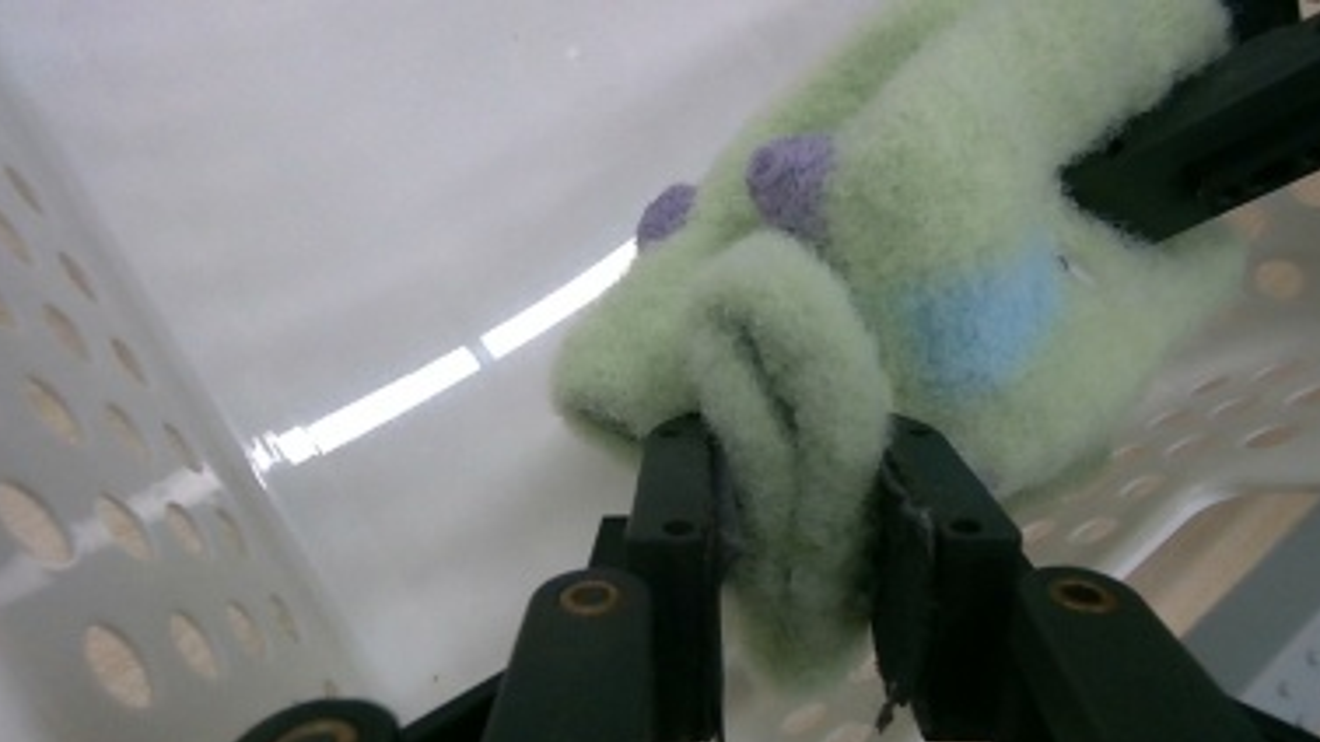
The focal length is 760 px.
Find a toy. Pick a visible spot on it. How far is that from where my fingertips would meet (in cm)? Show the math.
Where the fingertips would meet: at (793, 470), depth ≈ 11.4 cm
Toy: at (915, 225), depth ≈ 8.9 cm
Forward = object depth - fingertip depth = 8.9 - 11.4 = -2.5 cm
Right of the fingertips ≈ 1.2 cm
Down from the fingertips ≈ -3.0 cm
Straight-line distance = sqrt(forward^2 + right^2 + down^2) = sqrt((-2.5)^2 + 1.2^2 + (-3.0)^2) = 4.1 cm
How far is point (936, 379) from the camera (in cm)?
9.5
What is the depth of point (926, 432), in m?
0.09
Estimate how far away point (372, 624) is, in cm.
13.5
